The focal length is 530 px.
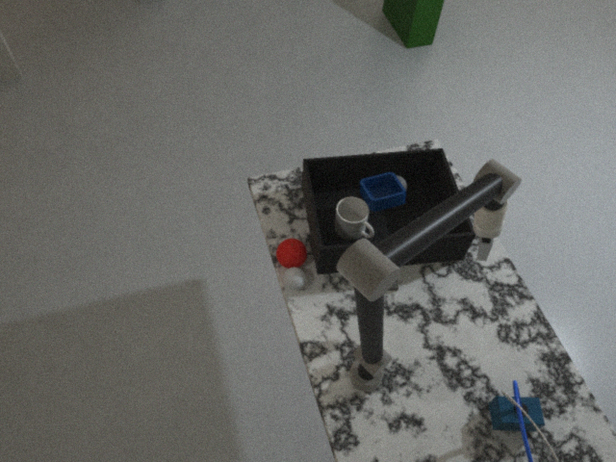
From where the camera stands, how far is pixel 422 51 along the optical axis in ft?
10.188

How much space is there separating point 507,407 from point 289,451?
2.964 ft

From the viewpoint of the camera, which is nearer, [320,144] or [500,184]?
[500,184]

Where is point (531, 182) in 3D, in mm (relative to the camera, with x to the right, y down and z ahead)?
(1077, -234, 2555)

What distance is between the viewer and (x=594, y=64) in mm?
3103

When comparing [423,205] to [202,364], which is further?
[202,364]

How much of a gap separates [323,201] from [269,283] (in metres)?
0.747

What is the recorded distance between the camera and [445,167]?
1477mm

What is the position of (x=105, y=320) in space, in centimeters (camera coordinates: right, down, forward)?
(-78.5, 34.9, 205.7)

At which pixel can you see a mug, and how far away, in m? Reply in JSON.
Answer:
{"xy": [352, 214], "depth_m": 1.497}

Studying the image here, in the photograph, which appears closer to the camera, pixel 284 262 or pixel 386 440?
pixel 386 440

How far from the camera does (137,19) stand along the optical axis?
3.171m

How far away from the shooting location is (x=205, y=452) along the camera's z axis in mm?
1797

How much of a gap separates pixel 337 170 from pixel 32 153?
174.5cm

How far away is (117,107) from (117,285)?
1061 mm

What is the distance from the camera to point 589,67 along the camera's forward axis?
10.107 feet

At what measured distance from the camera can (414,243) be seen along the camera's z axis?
2.437ft

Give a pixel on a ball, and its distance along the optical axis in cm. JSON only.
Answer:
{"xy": [294, 278], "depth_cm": 132.0}

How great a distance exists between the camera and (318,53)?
3056 millimetres
